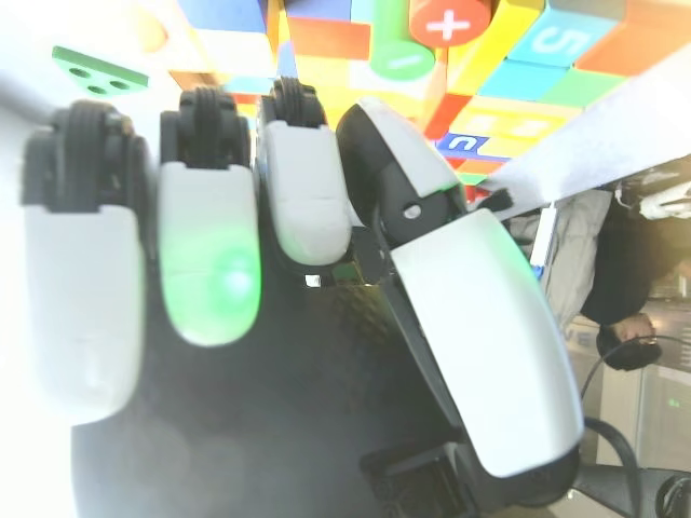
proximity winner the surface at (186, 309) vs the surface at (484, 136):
surface at (186, 309)
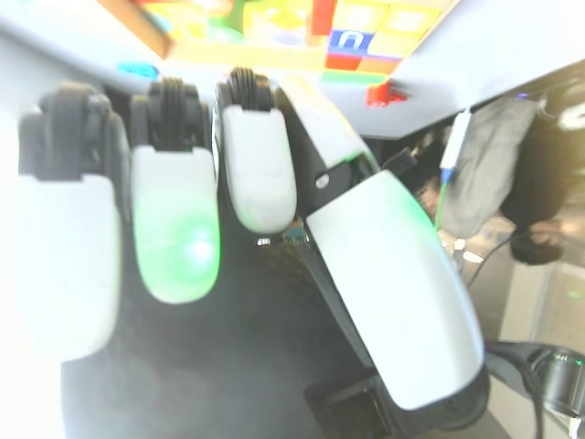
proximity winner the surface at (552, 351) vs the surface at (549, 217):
surface at (552, 351)
